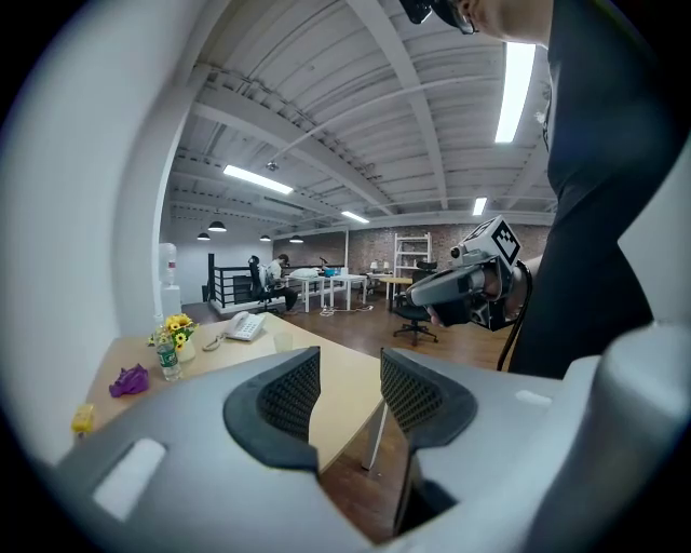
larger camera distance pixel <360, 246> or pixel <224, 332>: Pixel <360, 246>.
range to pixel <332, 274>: 14ft.
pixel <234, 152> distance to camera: 7ft.
